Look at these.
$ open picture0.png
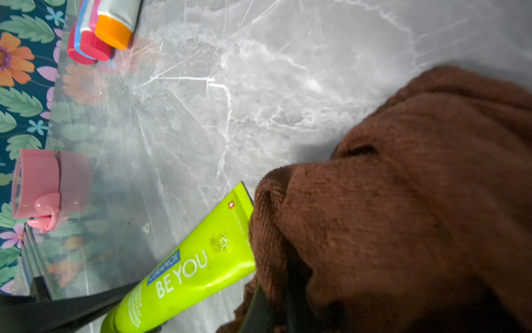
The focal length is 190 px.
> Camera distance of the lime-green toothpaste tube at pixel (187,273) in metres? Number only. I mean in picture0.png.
0.117
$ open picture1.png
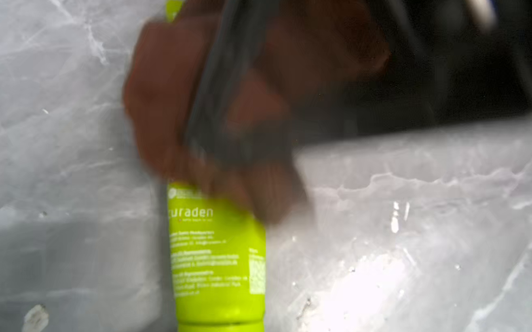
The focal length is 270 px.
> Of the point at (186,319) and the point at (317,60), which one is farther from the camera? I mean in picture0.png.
point at (186,319)
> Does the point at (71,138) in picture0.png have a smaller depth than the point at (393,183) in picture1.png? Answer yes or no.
no
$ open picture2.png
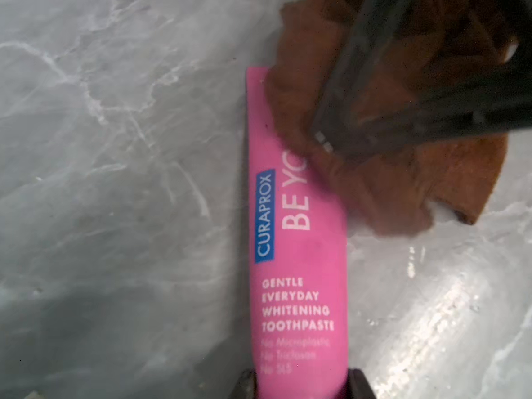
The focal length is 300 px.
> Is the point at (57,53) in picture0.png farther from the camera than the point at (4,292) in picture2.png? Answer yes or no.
yes
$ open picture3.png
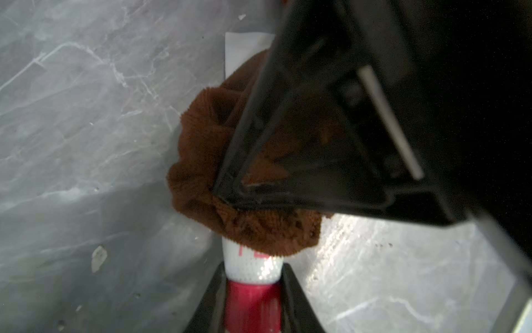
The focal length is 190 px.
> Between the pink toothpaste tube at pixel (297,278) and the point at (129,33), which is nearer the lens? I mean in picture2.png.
pink toothpaste tube at pixel (297,278)
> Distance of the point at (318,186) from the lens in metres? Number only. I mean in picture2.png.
0.105
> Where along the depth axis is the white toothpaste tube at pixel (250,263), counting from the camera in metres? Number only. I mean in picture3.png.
0.087
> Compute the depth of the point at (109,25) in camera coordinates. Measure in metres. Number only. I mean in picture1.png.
0.125
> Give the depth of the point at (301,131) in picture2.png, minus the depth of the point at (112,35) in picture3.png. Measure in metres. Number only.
-0.033
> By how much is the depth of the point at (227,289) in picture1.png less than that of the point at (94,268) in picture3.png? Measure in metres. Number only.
0.025
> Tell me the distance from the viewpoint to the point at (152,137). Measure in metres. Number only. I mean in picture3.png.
0.123
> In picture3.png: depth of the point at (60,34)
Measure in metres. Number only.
0.138
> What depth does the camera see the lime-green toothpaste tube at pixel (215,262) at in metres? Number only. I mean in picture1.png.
0.086
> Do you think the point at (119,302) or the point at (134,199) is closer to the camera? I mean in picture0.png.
point at (119,302)
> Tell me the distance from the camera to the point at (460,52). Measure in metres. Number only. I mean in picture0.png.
0.070
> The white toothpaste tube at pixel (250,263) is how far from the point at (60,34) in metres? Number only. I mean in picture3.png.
0.205
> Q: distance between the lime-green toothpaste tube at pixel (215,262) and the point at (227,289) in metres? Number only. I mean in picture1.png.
0.009
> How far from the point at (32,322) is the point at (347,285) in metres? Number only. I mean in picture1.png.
0.121
